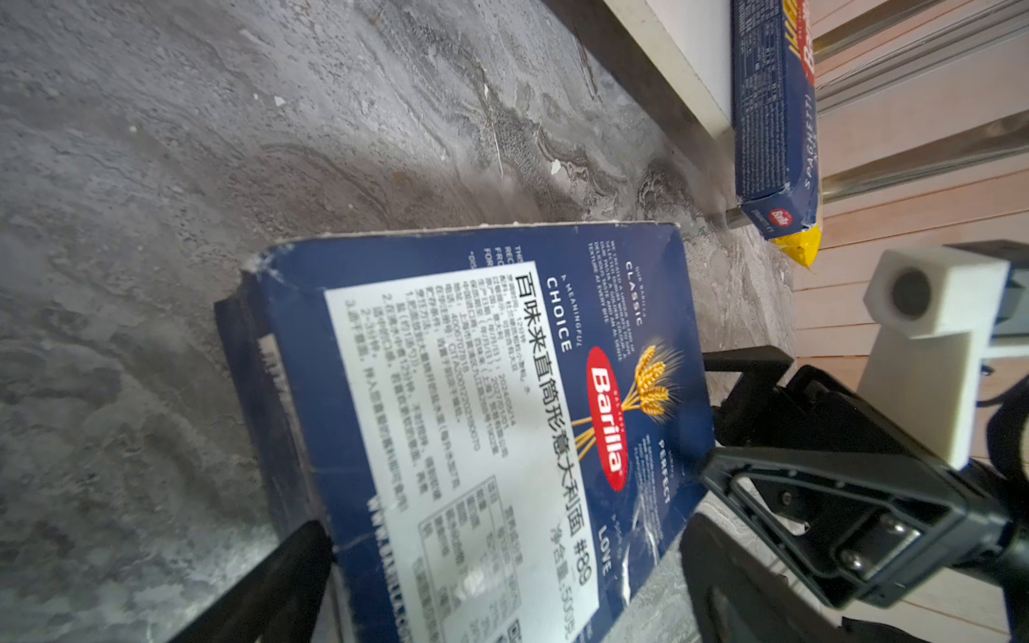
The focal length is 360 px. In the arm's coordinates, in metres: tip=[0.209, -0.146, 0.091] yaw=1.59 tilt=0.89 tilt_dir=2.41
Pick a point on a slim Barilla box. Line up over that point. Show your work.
Slim Barilla box: pixel (469, 376)
Where the gripper would land: (503, 532)
Offset right in the picture ≈ -0.010 m
Offset up in the picture ≈ 0.038 m
Picture right, in the arm's axes = (cos(yaw), sin(yaw)) = (cos(1.59), sin(1.59)) = (-0.019, 1.000)
Picture up, in the arm's axes = (-sin(yaw), cos(yaw)) = (-1.000, -0.019)
Move = offset right · picture right + offset up · picture up = -0.010 · (-0.019, 1.000) + 0.038 · (-1.000, -0.019) = (-0.038, -0.011) m
Goal = tip + move = (0.209, -0.146) + (-0.038, -0.011) = (0.171, -0.157) m
Length of the move = √((-0.038)² + (-0.011)²) = 0.040 m
Lined up to begin with (within 0.02 m)? 0.040 ≥ 0.02, so no
